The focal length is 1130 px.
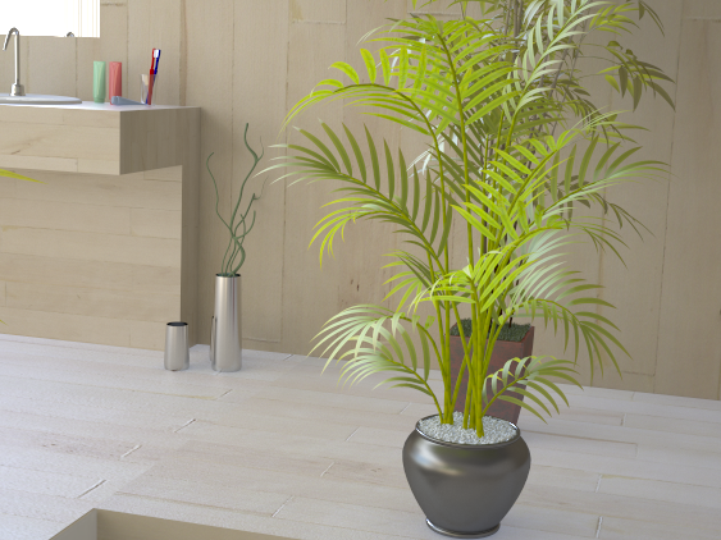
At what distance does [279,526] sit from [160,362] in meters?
1.31

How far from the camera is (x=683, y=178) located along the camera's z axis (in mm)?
3221

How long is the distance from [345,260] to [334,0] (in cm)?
80

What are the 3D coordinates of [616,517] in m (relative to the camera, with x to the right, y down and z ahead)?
(0.54, 0.52, 2.39)

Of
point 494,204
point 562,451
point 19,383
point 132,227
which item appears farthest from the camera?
point 132,227

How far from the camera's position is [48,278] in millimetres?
3710

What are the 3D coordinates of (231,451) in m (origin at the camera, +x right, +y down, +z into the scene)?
(-0.31, 0.43, 2.73)

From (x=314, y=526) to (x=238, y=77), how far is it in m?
1.71

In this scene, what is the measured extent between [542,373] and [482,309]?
0.26m

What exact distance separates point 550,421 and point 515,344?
0.36 meters

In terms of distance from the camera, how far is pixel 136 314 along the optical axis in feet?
11.9

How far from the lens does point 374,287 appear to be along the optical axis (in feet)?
11.6

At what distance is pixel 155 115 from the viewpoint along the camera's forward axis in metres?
3.31

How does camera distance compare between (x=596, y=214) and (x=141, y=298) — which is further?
(x=141, y=298)

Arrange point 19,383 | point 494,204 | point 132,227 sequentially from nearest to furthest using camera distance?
point 494,204, point 19,383, point 132,227

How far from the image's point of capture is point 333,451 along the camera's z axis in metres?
2.75

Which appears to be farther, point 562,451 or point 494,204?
point 562,451

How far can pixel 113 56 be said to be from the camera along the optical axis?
3.67m

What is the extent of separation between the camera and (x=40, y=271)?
371cm

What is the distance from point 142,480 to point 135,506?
0.48ft

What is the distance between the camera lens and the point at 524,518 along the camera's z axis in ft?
7.77

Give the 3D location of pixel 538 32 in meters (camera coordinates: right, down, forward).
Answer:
(0.34, -0.46, 2.17)
